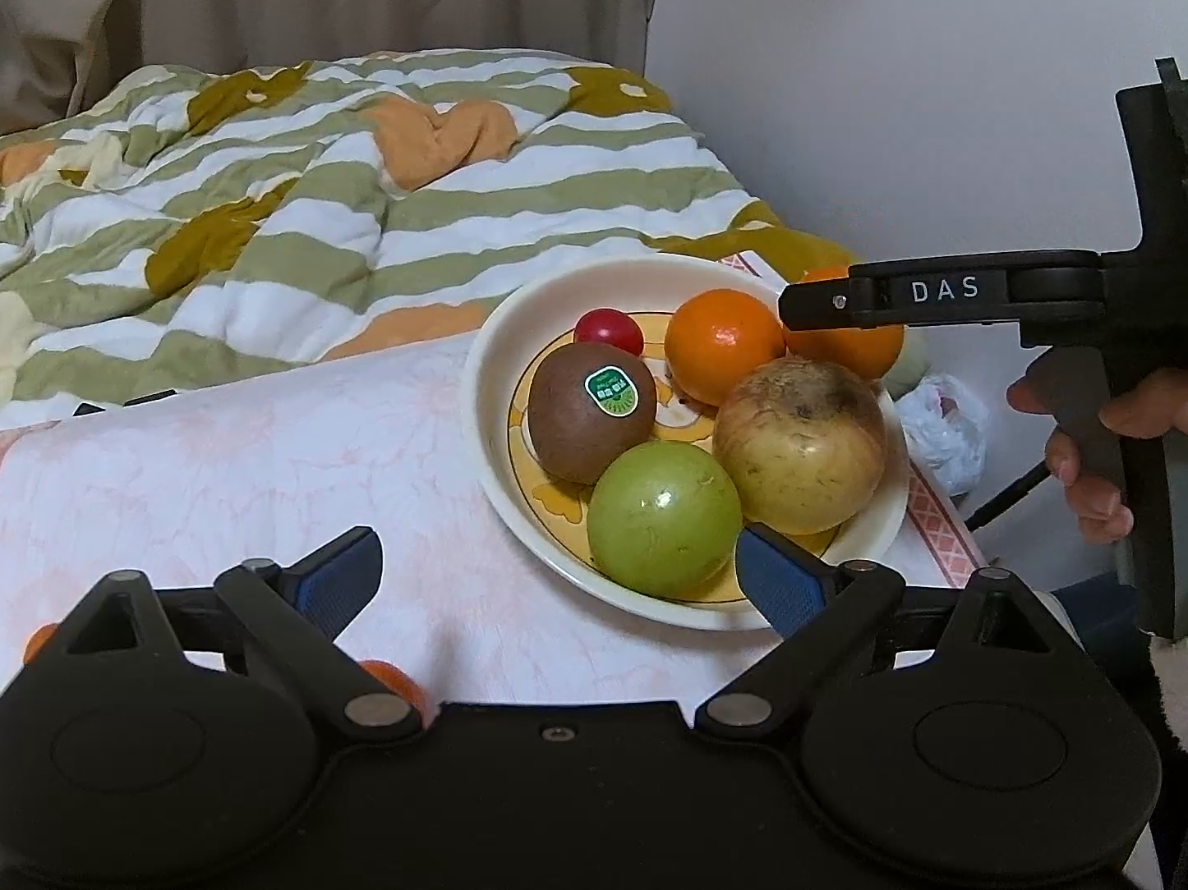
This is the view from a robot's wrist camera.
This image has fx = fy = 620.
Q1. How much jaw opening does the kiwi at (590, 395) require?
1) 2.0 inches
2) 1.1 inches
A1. 1)

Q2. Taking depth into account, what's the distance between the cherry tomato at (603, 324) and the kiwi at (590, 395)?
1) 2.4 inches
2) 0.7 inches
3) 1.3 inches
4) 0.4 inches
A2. 1)

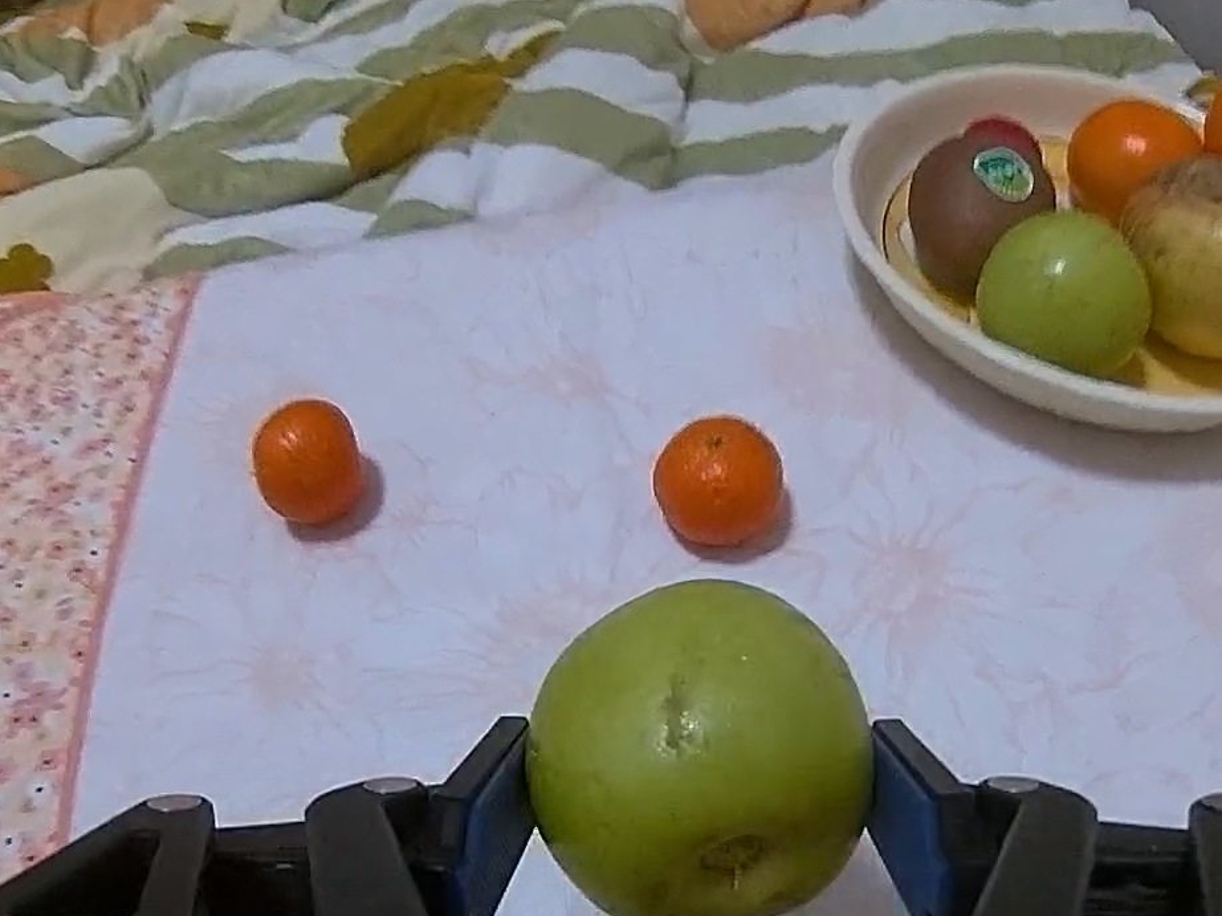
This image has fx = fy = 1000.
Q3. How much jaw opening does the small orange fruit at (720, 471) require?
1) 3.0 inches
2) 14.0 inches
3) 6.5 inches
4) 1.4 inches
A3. 4)

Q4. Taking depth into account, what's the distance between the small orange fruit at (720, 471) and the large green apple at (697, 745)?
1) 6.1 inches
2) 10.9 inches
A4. 1)

